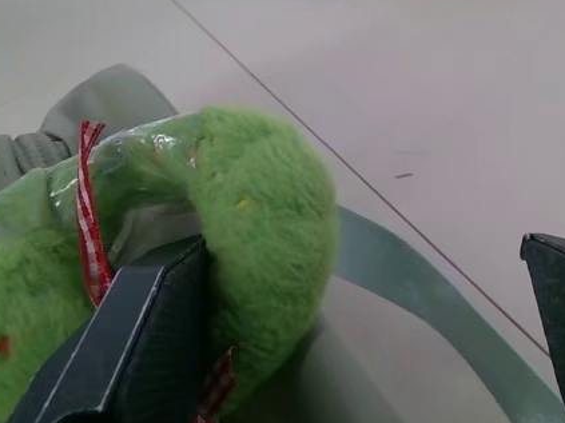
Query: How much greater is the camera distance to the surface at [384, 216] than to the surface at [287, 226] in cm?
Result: around 19 centimeters
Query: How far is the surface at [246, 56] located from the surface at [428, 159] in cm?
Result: around 16 centimeters
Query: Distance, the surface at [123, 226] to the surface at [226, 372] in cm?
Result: around 3 centimeters
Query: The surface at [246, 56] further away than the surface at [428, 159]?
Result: yes
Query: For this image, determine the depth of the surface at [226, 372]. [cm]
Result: around 10 centimeters
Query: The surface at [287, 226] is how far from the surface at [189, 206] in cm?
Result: around 2 centimeters
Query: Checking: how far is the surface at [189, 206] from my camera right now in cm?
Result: around 10 centimeters
